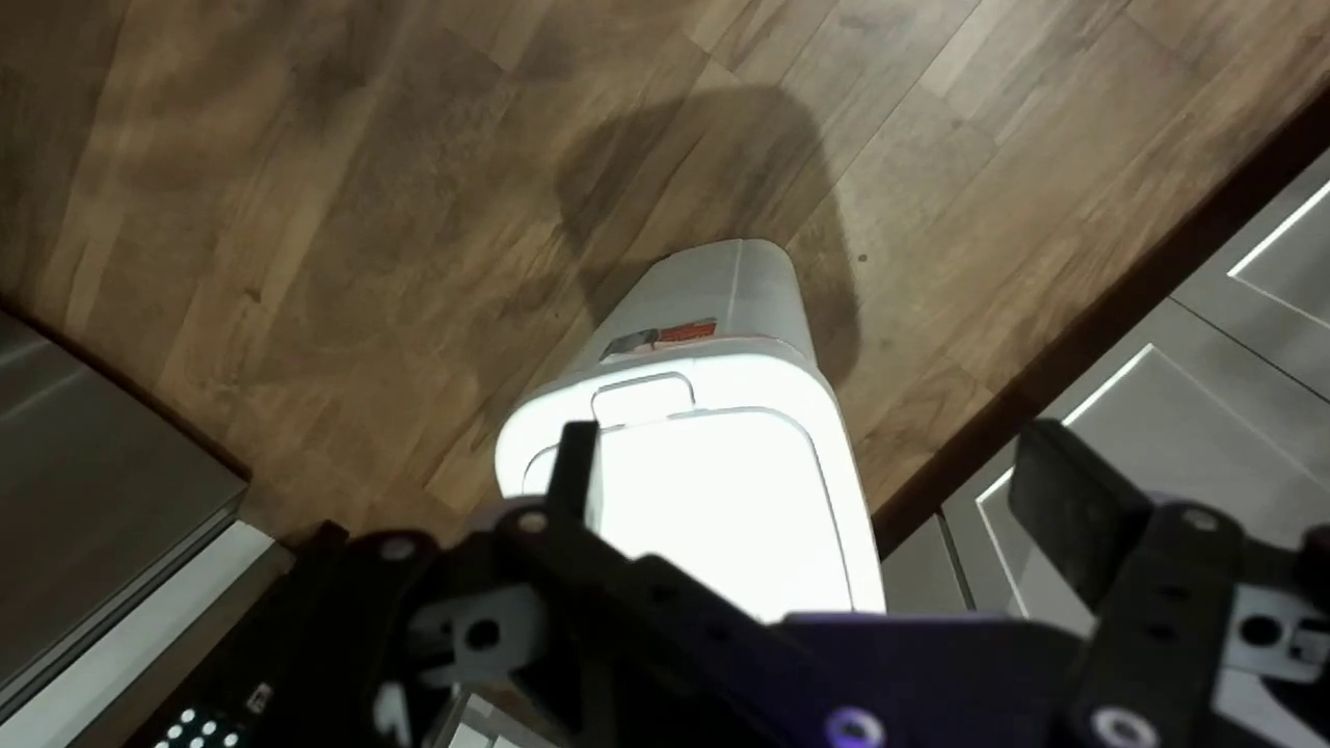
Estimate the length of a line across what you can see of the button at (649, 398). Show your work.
Physical size ≈ 8.7 cm
Edges: (592, 412), (691, 389)
Size in the image = √((691 − 592)² + (412 − 389)²) = 102 px
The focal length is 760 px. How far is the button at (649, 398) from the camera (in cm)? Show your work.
Distance = focal length × physical size / size in the image = 760 × 8.7 / 102 = 64.8 cm
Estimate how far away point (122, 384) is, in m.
1.407
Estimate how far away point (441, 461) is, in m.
1.385
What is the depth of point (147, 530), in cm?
124.9
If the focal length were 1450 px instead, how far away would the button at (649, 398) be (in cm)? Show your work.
Distance = focal length × physical size / size in the image = 1450 × 8.7 / 102 = 123.7 cm
